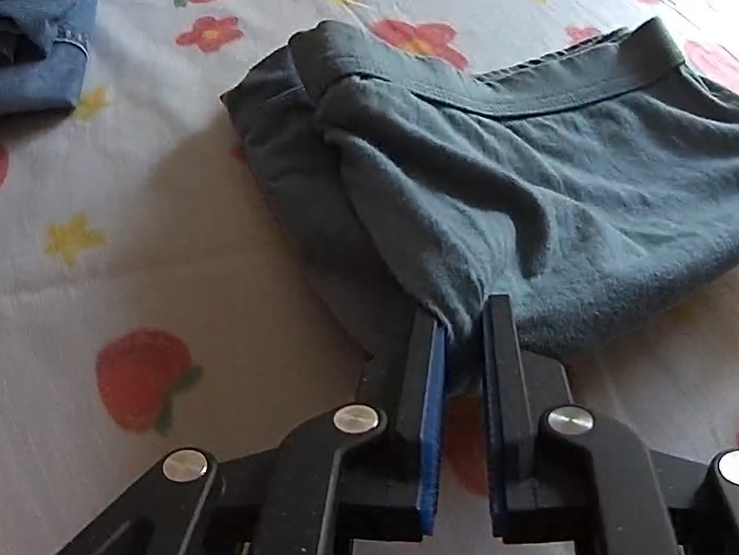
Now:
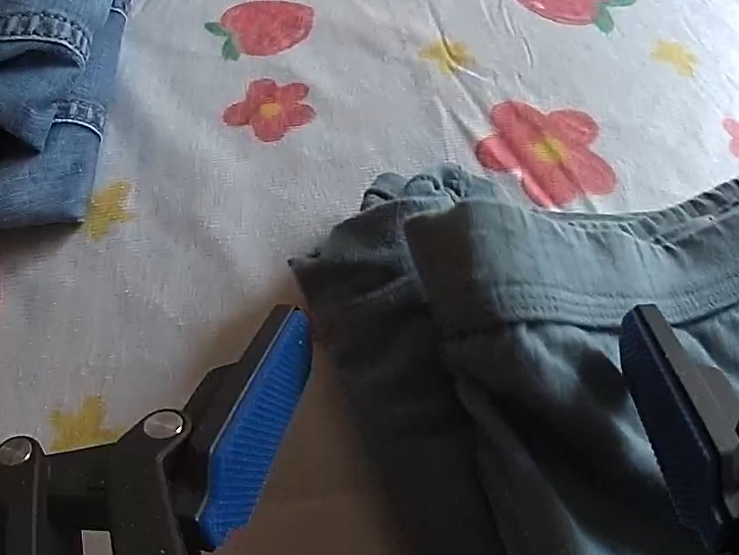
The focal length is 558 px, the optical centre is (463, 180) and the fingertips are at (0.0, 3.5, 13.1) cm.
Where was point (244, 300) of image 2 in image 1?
[194, 143]
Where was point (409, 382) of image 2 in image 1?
[294, 144]
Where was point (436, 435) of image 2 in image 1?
[313, 175]
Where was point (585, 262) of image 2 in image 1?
[410, 66]
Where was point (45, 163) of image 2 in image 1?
[49, 66]
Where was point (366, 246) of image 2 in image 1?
[267, 72]
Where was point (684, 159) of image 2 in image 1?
[525, 51]
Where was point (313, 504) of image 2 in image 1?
[234, 258]
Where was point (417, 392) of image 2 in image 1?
[299, 149]
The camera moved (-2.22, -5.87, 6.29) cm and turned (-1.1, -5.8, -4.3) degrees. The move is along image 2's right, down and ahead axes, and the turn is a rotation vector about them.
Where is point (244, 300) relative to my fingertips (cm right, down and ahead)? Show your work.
In image 1: (194, 143)
Lens distortion: too large to triangulate
Depth by eye ≈ 14.4 cm
Right of the camera ≈ -6.1 cm
Down from the camera ≈ 3.3 cm
From the fingertips = (right, down, depth) - fingertips = (-6.1, 3.3, 14.4) - (0.0, 3.5, 13.1) = (-6.1, -0.2, 1.3) cm
If I closed now, would that point be between the fingertips? no
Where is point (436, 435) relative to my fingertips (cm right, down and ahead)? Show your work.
In image 1: (313, 175)
Lens distortion: significant, but it mostly cancels in the depth
Without the rotation = (313, 175) rotated by (1.1, 5.8, 4.3) degrees = (373, 156)
Parallax in y = 156 - 435 = -279 px
Pixels from centre = 156 - 180 = -24 px
Depth = (focal length * move down - pixels from centre * move ahead) / parallax = (558 * (-5.87) - (-24) * 6.29) / (-279) = (-3275.46 - (-150.96)) / (-279) = -3124.5 / (-279) = 11.2 cm
Right of the camera ≈ -0.6 cm
Down from the camera ≈ 5.5 cm
From the fingertips = (right, down, depth) - fingertips = (-0.6, 5.5, 11.2) - (0.0, 3.5, 13.1) = (-0.6, 2.0, -1.9) cm
If I closed now, would that point be between the fingertips? maybe
